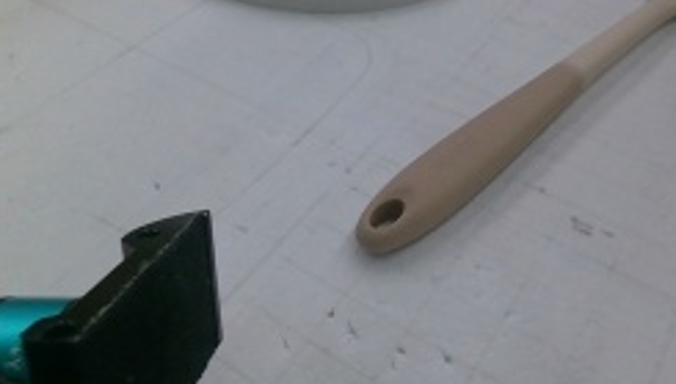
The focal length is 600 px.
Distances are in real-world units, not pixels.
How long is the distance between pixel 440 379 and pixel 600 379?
0.049 meters

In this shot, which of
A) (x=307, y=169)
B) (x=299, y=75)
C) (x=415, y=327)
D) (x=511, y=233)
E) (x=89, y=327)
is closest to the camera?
(x=89, y=327)

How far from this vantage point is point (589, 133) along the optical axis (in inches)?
9.67

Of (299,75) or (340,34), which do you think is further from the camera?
(340,34)

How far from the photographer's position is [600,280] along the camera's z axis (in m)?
0.197

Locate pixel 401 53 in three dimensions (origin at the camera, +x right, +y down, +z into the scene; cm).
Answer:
(3.0, -6.5, 28.3)

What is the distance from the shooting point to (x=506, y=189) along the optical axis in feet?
0.740

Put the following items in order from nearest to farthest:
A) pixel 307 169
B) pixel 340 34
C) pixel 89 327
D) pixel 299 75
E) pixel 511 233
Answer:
pixel 89 327 → pixel 511 233 → pixel 307 169 → pixel 299 75 → pixel 340 34

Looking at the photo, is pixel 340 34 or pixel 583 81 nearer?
pixel 583 81

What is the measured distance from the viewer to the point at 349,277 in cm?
20.1

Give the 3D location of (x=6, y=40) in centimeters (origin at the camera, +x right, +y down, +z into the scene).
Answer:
(-15.2, -7.0, 29.3)

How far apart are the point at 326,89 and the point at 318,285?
0.101 metres

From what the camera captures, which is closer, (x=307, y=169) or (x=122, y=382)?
(x=122, y=382)

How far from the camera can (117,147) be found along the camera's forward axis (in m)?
0.244

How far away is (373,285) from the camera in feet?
0.651

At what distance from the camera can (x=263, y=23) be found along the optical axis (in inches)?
11.80

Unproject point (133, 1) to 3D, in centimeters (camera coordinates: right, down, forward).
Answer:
(-10.1, -9.5, 31.4)

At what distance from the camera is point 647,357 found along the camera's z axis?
0.178 metres

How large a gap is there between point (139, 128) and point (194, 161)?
0.102 feet

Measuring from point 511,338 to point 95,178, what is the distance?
162 millimetres

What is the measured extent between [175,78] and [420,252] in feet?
0.455

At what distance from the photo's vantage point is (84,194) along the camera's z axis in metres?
0.228

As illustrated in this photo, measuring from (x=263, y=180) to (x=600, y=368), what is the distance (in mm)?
135
